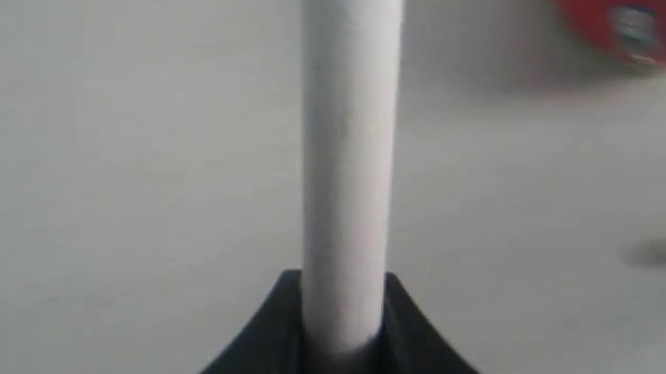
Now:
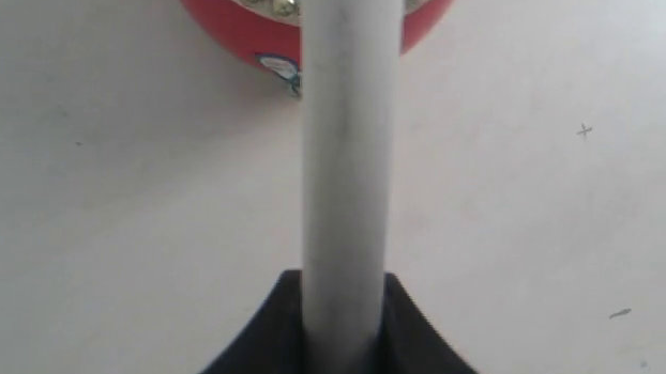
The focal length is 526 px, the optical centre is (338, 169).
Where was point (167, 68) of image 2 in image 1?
[456, 22]
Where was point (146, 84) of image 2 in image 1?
[434, 30]
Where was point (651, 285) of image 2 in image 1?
out of view
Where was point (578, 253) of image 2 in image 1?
out of view
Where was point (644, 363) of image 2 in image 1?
out of view
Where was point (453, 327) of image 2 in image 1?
out of view
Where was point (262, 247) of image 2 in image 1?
[492, 200]
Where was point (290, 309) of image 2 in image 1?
on the gripper
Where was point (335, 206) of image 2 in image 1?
moved
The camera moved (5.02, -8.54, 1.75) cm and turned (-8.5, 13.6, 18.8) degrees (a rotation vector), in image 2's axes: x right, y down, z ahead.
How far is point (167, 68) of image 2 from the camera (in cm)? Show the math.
Match in image 1: (456, 22)
Lens distortion: small
Without the rotation = (456, 22) rotated by (8.5, -13.6, -18.8) degrees = (266, -74)
Shift in y = -74 - 68 = -142 px
Pixels from centre = -74 - 169 = -243 px
Depth = (focal length * move down - pixels from centre * move ahead) / shift = (526 * (-8.54) - (-243) * 1.75) / (-142) = (-4492.04 - (-425.25)) / (-142) = -4066.79 / (-142) = 28.6 cm
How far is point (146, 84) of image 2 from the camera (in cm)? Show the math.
Match in image 1: (434, 30)
Lens distortion: small
Without the rotation = (434, 30) rotated by (8.5, -13.6, -18.8) degrees = (246, -60)
Shift in y = -60 - 84 = -144 px
Pixels from centre = -60 - 169 = -229 px
Depth = (focal length * move down - pixels from centre * move ahead) / shift = (526 * (-8.54) - (-229) * 1.75) / (-144) = (-4492.04 - (-400.75)) / (-144) = -4091.29 / (-144) = 28.4 cm
